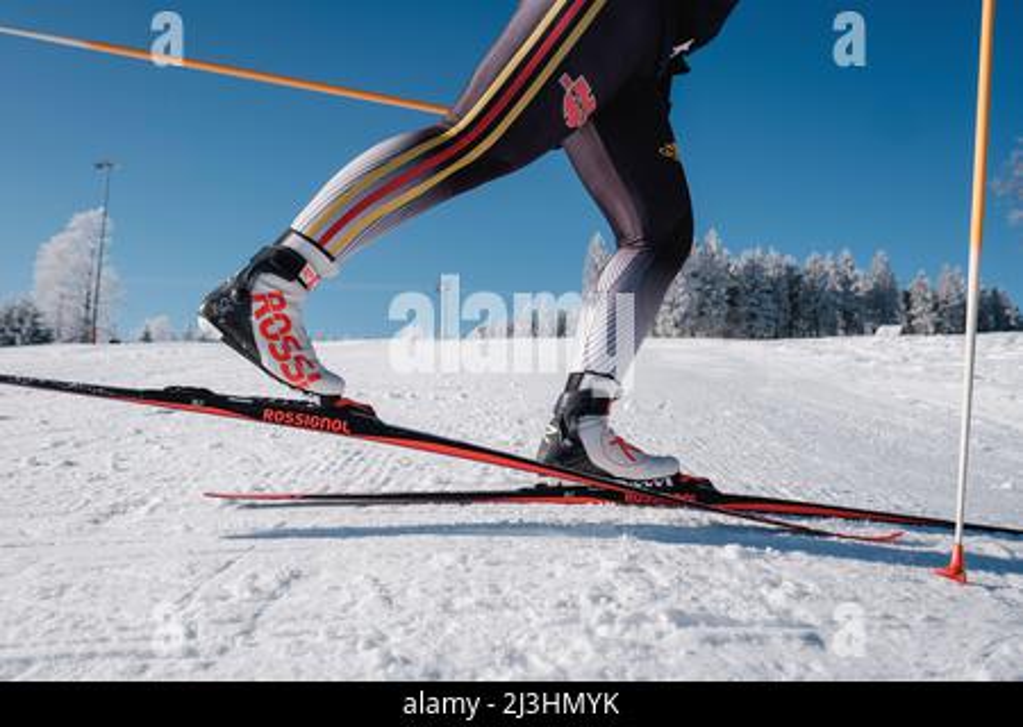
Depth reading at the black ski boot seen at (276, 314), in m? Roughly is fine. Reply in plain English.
Estimated at 1.6 m.

